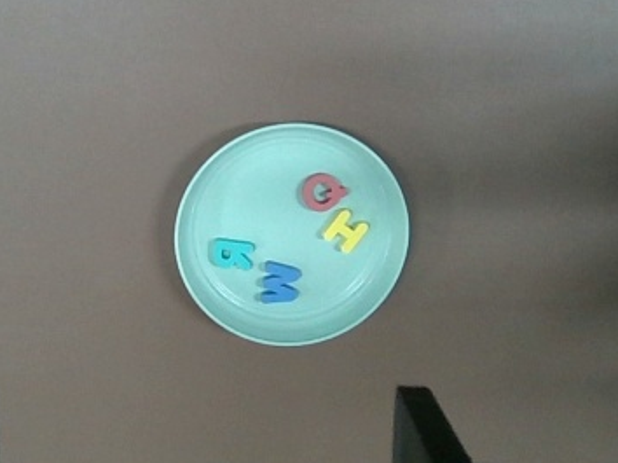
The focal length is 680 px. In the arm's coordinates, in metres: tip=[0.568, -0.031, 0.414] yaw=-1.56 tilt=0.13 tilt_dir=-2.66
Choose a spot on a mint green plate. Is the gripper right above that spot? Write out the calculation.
Mint green plate: at (247, 217)
Spot straight below the gripper: (198, 139)
Error right in the image ≈ 0.040 m
Error up in the image ≈ -0.069 m
Image right, in the arm's axes = (cos(yaw), sin(yaw)) = (cos(-1.56), sin(-1.56)) = (0.011, -1.000)
Image up, in the arm's axes = (-sin(yaw), cos(yaw)) = (1.000, 0.011)
Move = error right × image right + error up × image up = 0.040 × (0.011, -1.000) + (-0.069) × (1.000, 0.011) = (-0.069, -0.041) m
New position = tip + move = (0.568, -0.031) + (-0.069, -0.041) = (0.499, -0.072) m
Length of the move = √((-0.069)² + (-0.041)²) = 0.080 m
Lined up (within 0.02 m)? 0.080 ≥ 0.02, so no
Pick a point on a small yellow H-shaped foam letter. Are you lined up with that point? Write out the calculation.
Small yellow H-shaped foam letter: at (341, 226)
Spot straight below the gripper: (198, 139)
Error right in the image ≈ 0.121 m
Error up in the image ≈ -0.078 m
Image right, in the arm's axes = (cos(yaw), sin(yaw)) = (cos(-1.56), sin(-1.56)) = (0.011, -1.000)
Image up, in the arm's axes = (-sin(yaw), cos(yaw)) = (1.000, 0.011)
Move = error right × image right + error up × image up = 0.121 × (0.011, -1.000) + (-0.078) × (1.000, 0.011) = (-0.077, -0.122) m
New position = tip + move = (0.568, -0.031) + (-0.077, -0.122) = (0.491, -0.153) m
Length of the move = √((-0.077)² + (-0.122)²) = 0.144 m
Lined up (within 0.02 m)? 0.144 ≥ 0.02, so no
